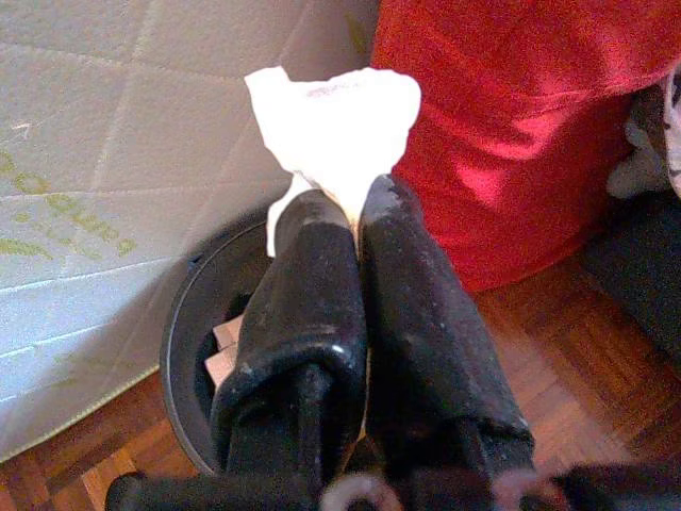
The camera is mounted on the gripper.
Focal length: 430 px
Prompt: Which is farther from the spot the photo was taken from, the spot at [432, 127] or the spot at [199, 422]?
Response: spot at [199, 422]

Prompt: How far does the bin near [197, 340] lie from the point of view of this shot, in cm?
Response: 45.3

Prompt: Find the depth of the spot at [47, 260]. Give it in cm.
Response: 30.8

Prompt: what is distance of the spot at [388, 21] to the camera
Give it in cm.
Response: 22.6

Prompt: Work out how far the spot at [100, 340] is from the camera's viewpoint. Give it in cm.
Response: 45.3

Prompt: Give me the range from the camera to the spot at [185, 325]. Give it in cm.
Response: 42.7

Prompt: Tell me the distance from the viewpoint to the spot at [387, 267]. Give it in cm.
Response: 6.4

